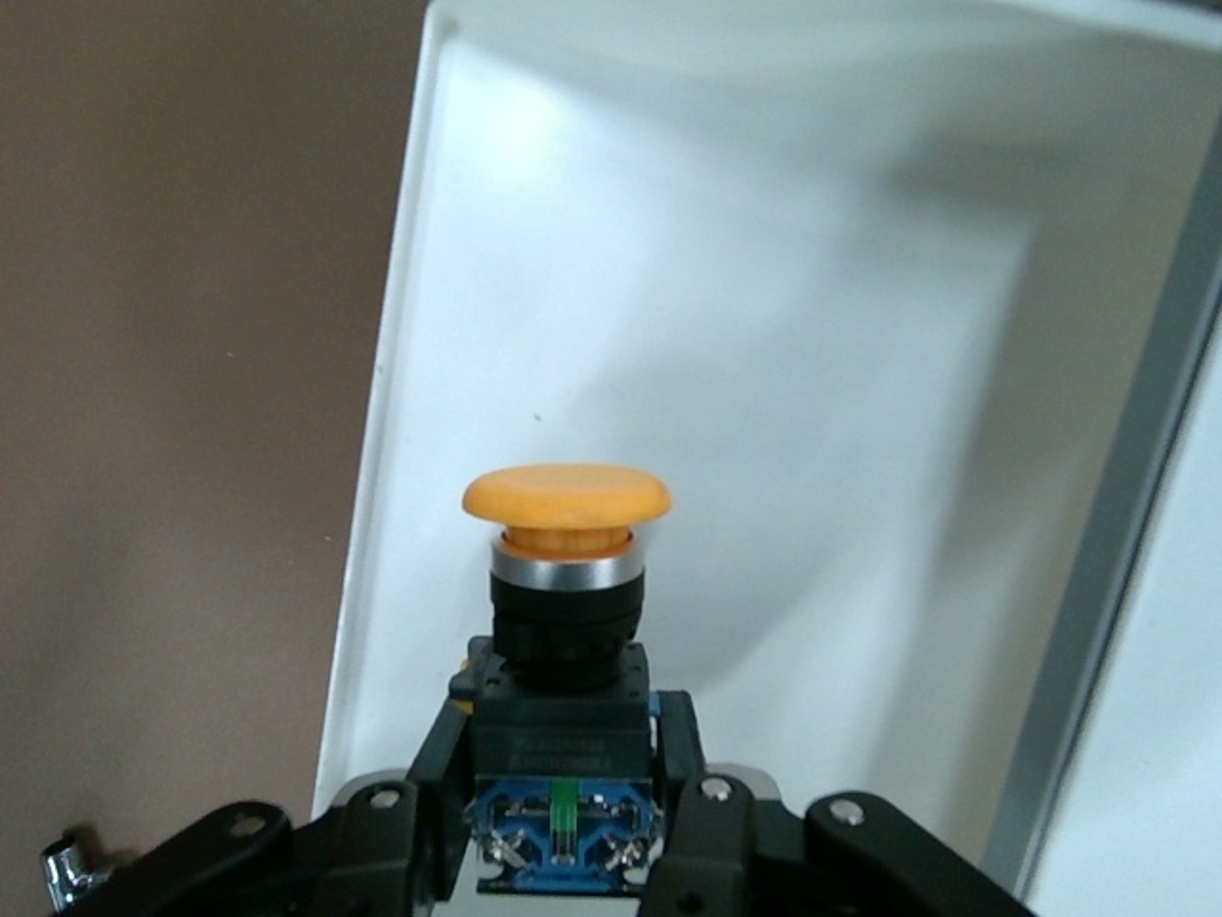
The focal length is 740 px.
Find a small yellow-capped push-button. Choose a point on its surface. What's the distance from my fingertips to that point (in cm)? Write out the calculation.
Where the fingertips would meet: pixel (566, 730), depth: about 16.4 cm
Small yellow-capped push-button: pixel (558, 511), depth: about 13.1 cm
Ahead = object depth - fingertip depth = 13.1 - 16.4 = -3.3 cm
Right of the fingertips: about 0.1 cm
Down from the fingertips: about -5.1 cm
Distance = sqrt(ahead^2 + right^2 + down^2) = sqrt((-3.3)^2 + 0.1^2 + (-5.1)^2) = 6.1 cm
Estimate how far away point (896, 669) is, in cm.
20.0
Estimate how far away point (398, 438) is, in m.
0.177
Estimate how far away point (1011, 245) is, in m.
0.171
